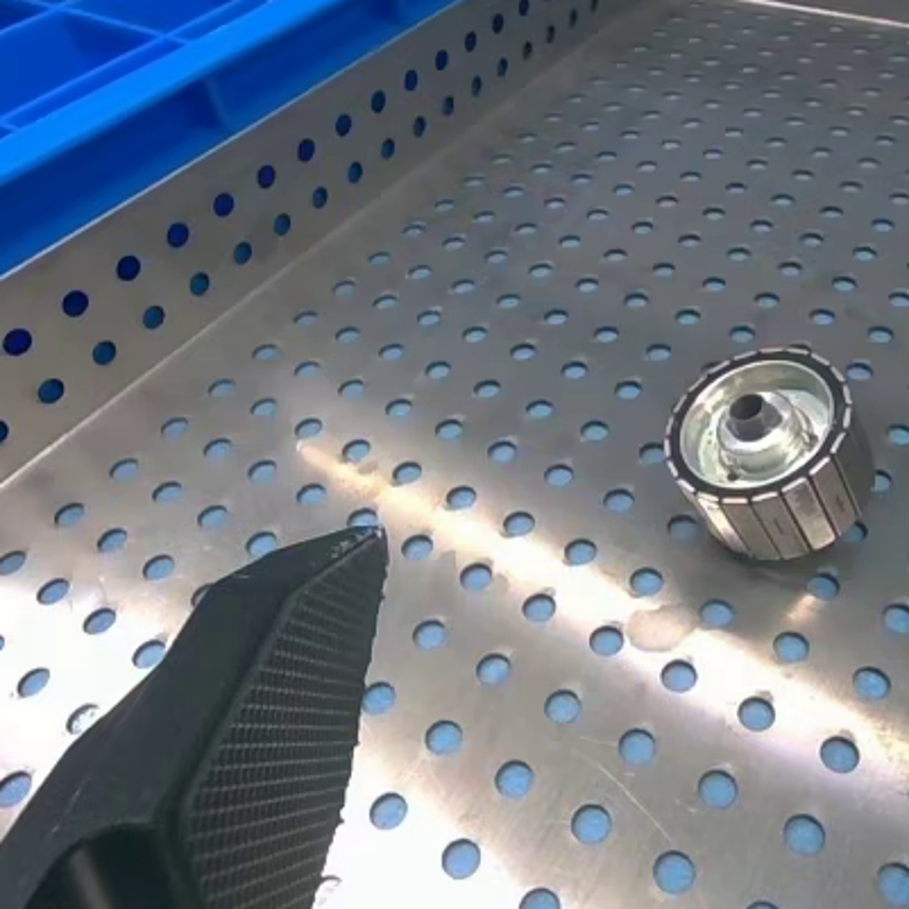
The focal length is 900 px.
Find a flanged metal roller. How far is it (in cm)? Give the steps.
Location: (767, 452)
Endpoints: (735, 356), (801, 554)
Size in the image = √((801 − 735)² + (554 − 356)²) = 209 px
Actual size ≈ 4.5 cm
Distance = focal length × actual size / size in the image = 900 × 4.5 / 209 = 19.4 cm
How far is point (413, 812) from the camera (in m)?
0.165
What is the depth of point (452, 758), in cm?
17.2
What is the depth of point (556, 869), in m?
0.156
